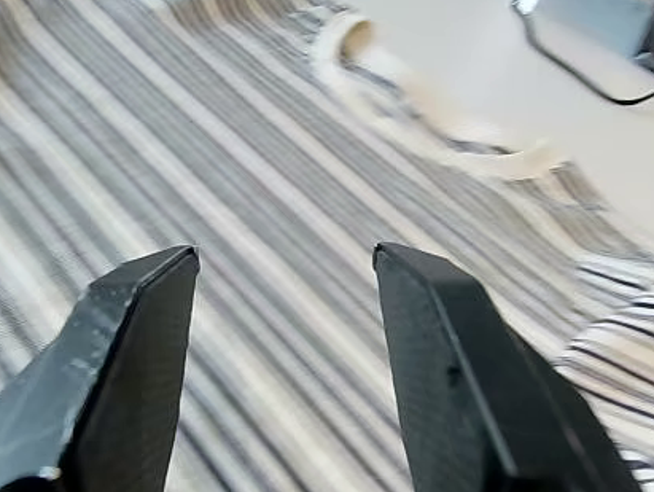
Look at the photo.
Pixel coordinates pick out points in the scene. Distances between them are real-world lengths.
**Tell me the distance between the point at 549,328 and the point at 155,395. Answer in a sentence.**
The segment joining the point at 549,328 and the point at 155,395 has a length of 19.1 centimeters.

**Need the farther of the point at 19,45 and the point at 233,397 from the camera. Answer in a sentence.**
Between the point at 233,397 and the point at 19,45, the one that lies farther from the camera is the point at 19,45.

**camera to the point at 595,89 distance pls
Answer in a sentence.**
The z-distance from the camera to the point at 595,89 is 39.1 centimeters.

**How far is the point at 387,225 from where the picture was taken? Answer in a sentence.**
The range from the camera to the point at 387,225 is 22.8 centimeters.

**So is the point at 549,328 further from the camera than 40 centimeters, would you say? Write 1 for yes and 0 for no.**
0

